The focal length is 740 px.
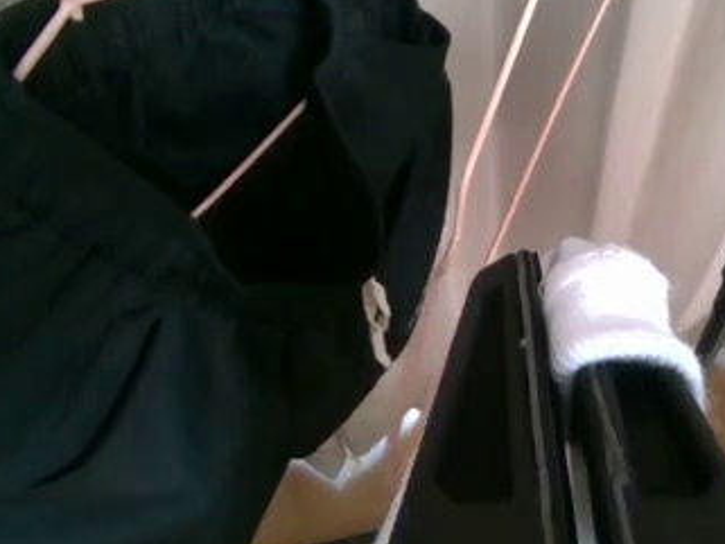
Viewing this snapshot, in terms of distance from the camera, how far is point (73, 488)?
1.305 feet

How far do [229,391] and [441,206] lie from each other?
0.289 m

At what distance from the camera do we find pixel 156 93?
1.372ft

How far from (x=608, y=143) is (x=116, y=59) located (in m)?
0.536

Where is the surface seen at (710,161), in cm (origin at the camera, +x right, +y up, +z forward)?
(44.3, 14.3, 88.7)

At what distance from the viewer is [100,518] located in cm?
45.0

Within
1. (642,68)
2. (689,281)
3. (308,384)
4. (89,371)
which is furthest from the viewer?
(689,281)

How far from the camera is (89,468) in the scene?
0.396 meters

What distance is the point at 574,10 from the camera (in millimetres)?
665

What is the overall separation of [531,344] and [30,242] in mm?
290

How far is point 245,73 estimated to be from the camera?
46.1cm

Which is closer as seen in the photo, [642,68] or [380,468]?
[642,68]

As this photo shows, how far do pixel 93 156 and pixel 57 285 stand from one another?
0.197 ft

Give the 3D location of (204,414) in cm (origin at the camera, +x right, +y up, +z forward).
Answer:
(-8.7, -8.1, 43.5)

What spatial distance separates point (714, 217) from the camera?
970 mm

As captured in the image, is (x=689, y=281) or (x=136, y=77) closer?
(x=136, y=77)

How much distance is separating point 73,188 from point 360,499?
1062 millimetres

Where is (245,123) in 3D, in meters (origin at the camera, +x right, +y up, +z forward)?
(-0.067, 0.089, 0.467)

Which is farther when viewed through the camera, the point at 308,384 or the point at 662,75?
the point at 662,75

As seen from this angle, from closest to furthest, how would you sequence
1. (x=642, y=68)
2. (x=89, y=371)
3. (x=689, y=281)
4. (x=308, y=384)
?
(x=89, y=371) → (x=308, y=384) → (x=642, y=68) → (x=689, y=281)

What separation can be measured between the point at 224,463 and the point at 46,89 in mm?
236

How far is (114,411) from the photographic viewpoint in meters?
0.398

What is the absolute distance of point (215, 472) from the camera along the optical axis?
1.550ft
